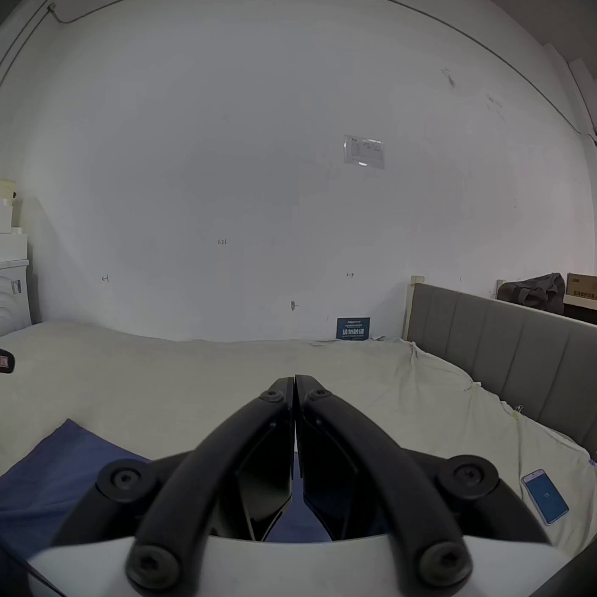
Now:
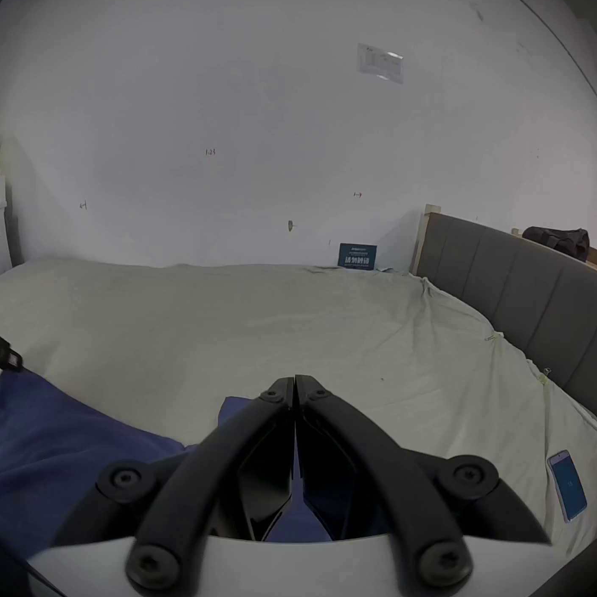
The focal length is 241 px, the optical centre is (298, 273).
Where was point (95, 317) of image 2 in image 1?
[128, 384]
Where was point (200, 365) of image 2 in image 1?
hidden
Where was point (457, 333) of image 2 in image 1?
[438, 388]
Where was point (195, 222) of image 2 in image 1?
[210, 302]
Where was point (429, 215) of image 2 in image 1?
[414, 285]
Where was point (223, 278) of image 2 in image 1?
[236, 353]
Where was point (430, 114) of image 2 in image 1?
[410, 192]
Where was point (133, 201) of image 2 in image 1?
[153, 280]
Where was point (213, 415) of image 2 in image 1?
hidden
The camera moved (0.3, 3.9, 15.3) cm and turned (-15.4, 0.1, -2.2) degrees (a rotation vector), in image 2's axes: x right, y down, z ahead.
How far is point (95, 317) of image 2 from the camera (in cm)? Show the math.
Match in image 1: (128, 384)
Lens distortion: too large to triangulate
Depth by eye ≈ 47.8 cm
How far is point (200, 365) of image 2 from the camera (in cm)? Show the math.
Match in image 1: hidden, so can't triangulate
Depth by eye ≈ 40.8 cm
